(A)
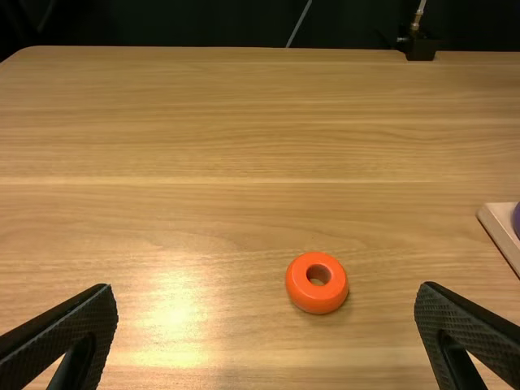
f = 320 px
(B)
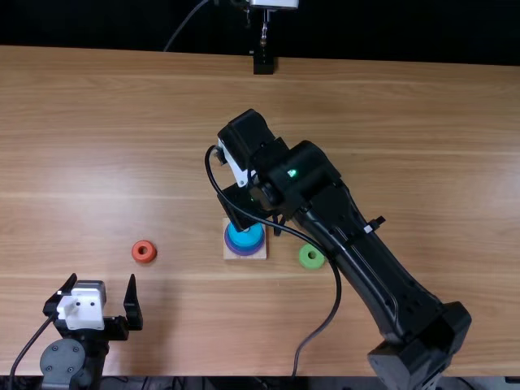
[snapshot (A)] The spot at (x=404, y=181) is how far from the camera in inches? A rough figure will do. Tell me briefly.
12 inches from the camera.
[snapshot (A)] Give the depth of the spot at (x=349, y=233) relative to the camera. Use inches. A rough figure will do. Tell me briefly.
10 inches from the camera.
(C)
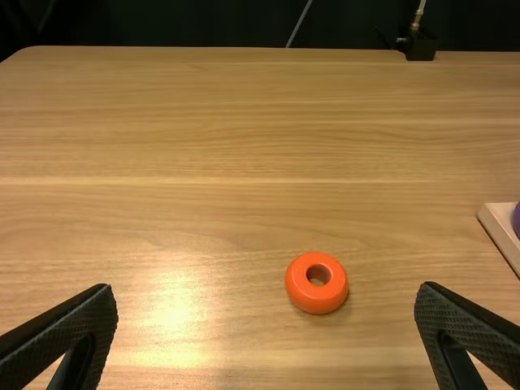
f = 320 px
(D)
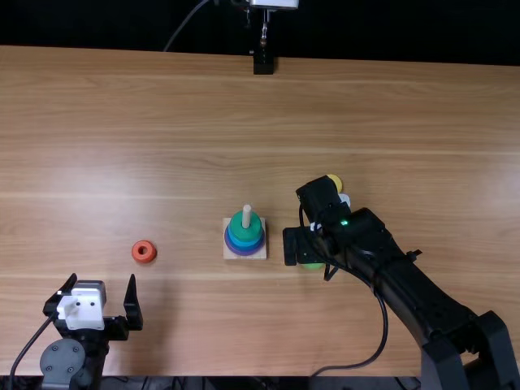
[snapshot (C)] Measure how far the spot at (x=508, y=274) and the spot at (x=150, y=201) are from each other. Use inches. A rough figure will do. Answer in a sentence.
That's roughly 12 inches.
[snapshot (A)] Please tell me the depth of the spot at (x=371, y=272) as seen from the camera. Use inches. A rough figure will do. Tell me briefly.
9 inches or so.
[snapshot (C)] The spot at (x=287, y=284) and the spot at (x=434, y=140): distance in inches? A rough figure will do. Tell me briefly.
approx 11 inches
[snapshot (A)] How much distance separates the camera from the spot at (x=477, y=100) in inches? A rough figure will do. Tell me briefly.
Looks like 17 inches.
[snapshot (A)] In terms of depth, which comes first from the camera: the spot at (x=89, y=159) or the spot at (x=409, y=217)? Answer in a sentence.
The spot at (x=409, y=217) is the nearer one.
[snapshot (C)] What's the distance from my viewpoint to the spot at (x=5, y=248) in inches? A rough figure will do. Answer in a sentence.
I'd say 10 inches.
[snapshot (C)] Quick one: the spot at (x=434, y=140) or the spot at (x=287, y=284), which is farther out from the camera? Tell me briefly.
The spot at (x=434, y=140), by depth.
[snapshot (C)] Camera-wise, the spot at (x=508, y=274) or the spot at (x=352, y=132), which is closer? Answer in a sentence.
The spot at (x=508, y=274) is the nearer one.
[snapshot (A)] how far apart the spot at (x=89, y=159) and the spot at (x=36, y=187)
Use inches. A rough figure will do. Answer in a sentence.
I'd say 2 inches.
